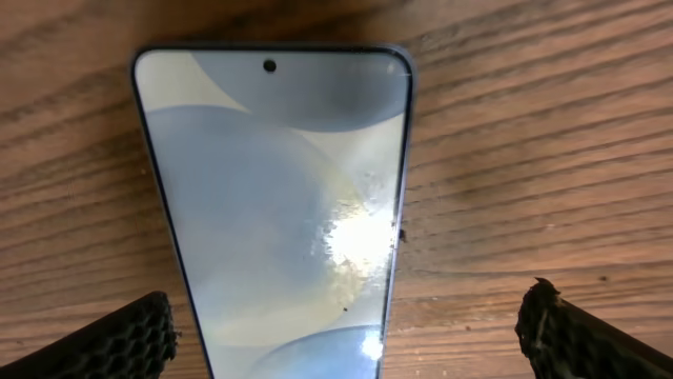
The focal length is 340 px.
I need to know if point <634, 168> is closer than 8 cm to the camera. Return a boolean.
False

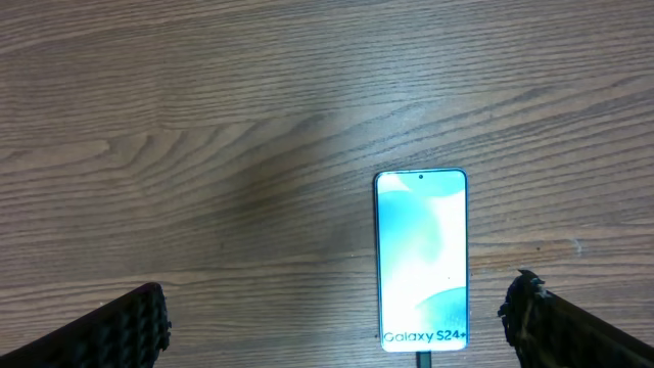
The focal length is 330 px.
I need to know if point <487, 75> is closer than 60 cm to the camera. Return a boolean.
True

